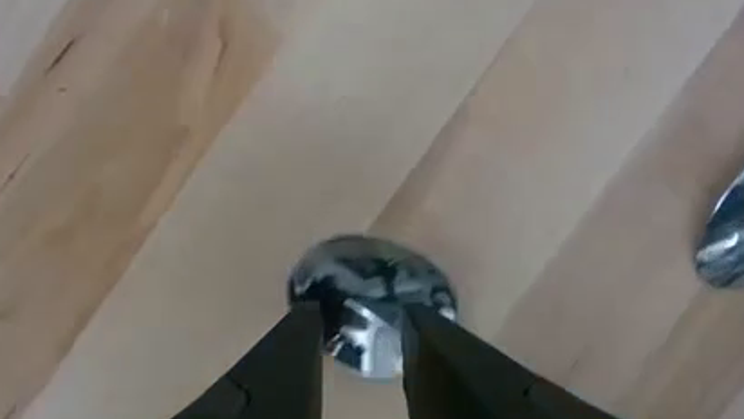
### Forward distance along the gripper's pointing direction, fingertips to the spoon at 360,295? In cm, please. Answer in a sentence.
The axial distance from the jaws to the spoon at 360,295 is 2.9 cm.

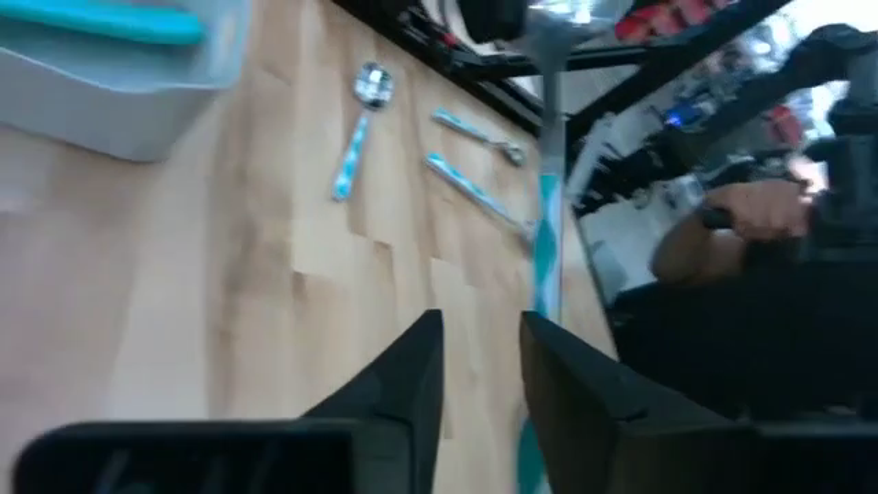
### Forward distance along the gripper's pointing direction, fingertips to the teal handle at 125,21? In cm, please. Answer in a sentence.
The axial distance from the jaws to the teal handle at 125,21 is 18.2 cm.

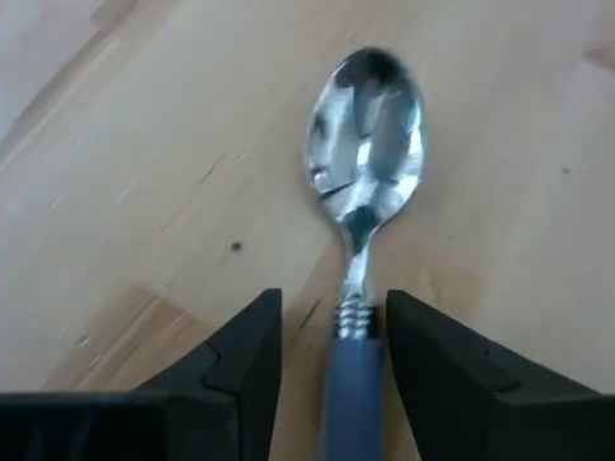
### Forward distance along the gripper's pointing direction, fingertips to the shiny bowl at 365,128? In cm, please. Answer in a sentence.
The axial distance from the jaws to the shiny bowl at 365,128 is 2.1 cm.

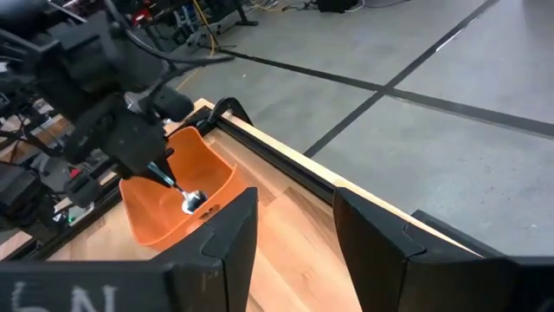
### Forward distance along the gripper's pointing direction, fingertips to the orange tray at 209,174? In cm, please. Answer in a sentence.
The axial distance from the jaws to the orange tray at 209,174 is 34.3 cm.

